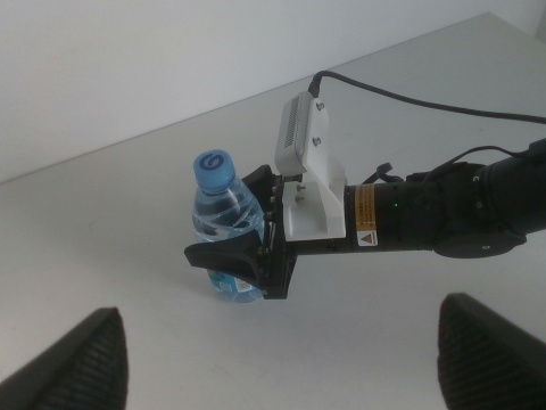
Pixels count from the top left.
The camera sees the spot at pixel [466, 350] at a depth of 10.4 centimeters.
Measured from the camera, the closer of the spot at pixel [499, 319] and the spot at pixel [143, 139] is the spot at pixel [499, 319].
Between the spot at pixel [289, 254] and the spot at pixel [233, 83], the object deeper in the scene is the spot at pixel [233, 83].
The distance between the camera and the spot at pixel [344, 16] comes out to 72.0 centimeters.
